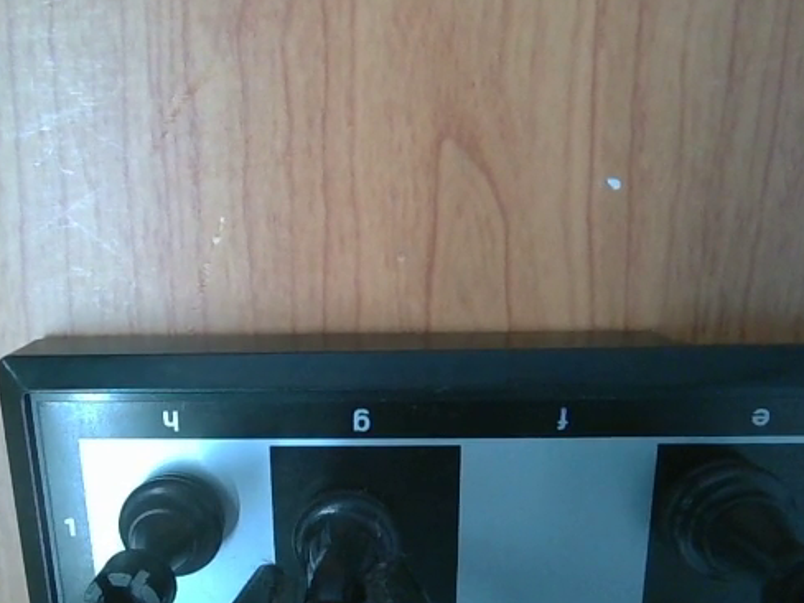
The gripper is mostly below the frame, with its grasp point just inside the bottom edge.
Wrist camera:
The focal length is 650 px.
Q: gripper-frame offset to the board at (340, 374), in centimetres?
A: 0.1 centimetres to the right, 2.5 centimetres up, 2.3 centimetres forward
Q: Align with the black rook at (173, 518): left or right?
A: Left
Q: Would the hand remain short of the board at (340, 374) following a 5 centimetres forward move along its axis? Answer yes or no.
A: No
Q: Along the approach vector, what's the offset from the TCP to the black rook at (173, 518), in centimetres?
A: ~1.0 centimetres
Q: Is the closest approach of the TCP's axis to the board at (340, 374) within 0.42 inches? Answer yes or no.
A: No
